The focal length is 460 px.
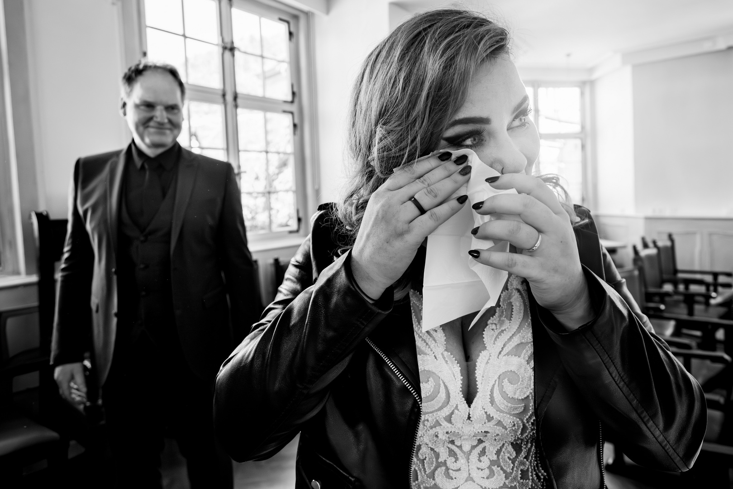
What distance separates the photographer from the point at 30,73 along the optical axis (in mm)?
2459

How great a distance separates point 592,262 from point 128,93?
78.7 inches

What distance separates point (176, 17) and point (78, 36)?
1.11 meters

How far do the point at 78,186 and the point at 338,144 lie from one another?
117 inches

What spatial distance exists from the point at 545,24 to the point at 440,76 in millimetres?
5749

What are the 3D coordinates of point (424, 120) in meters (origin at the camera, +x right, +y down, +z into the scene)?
(0.09, -0.19, 0.70)

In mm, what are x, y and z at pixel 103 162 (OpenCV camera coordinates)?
(-1126, -349, 1989)

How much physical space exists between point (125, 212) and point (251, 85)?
279 centimetres

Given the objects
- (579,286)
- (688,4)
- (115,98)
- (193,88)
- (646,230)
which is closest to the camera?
(579,286)

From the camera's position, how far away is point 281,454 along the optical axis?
2609 millimetres

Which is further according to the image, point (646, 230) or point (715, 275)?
point (646, 230)

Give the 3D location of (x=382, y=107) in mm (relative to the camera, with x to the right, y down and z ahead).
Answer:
(26, -224, 760)

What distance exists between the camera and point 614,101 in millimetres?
7422

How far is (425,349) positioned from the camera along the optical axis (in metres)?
0.77

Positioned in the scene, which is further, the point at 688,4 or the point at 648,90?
the point at 648,90

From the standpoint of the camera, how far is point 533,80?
302 inches

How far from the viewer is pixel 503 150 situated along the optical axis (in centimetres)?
69

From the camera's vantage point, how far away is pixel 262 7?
4.36 meters

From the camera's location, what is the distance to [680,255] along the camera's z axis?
6676 millimetres

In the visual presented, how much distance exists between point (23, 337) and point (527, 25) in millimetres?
5716

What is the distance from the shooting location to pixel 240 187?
4219mm

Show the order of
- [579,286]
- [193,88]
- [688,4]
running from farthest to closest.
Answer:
1. [688,4]
2. [193,88]
3. [579,286]
